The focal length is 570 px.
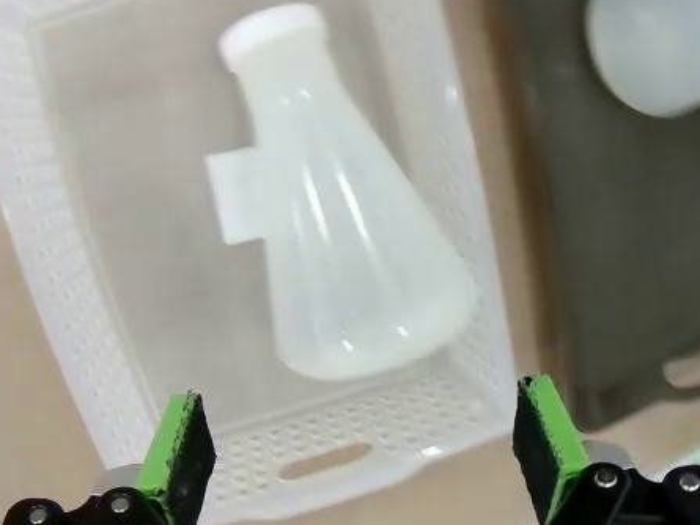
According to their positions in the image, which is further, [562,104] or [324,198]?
[562,104]

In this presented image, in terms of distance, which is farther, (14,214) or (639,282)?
(639,282)

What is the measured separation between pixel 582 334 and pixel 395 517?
0.18m

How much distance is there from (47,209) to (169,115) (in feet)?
0.27

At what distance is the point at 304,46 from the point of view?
0.812 feet

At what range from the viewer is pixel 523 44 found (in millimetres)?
322

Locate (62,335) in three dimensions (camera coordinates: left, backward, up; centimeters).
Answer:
(12.7, -23.1, -3.3)

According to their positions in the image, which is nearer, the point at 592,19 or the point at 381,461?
the point at 381,461

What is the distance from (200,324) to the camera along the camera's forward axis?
1.039 feet

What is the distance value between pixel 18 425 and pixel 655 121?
18.45 inches

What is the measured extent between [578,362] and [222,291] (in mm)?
243

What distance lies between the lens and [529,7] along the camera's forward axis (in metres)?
0.32

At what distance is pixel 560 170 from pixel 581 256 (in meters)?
0.06

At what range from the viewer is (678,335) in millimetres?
402

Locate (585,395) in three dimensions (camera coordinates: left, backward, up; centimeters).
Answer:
(-17.0, -38.3, -9.7)

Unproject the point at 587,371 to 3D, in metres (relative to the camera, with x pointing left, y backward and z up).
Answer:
(-0.171, -0.383, -0.080)

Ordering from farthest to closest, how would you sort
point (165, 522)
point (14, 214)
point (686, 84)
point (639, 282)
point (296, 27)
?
point (639, 282)
point (686, 84)
point (296, 27)
point (14, 214)
point (165, 522)

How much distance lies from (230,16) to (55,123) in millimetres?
111

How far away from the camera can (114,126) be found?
0.929 feet

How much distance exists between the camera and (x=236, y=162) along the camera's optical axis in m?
0.30

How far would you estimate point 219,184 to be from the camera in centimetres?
30.2

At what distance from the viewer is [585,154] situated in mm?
347

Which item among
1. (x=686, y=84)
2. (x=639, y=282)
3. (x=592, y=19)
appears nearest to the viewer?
(x=686, y=84)
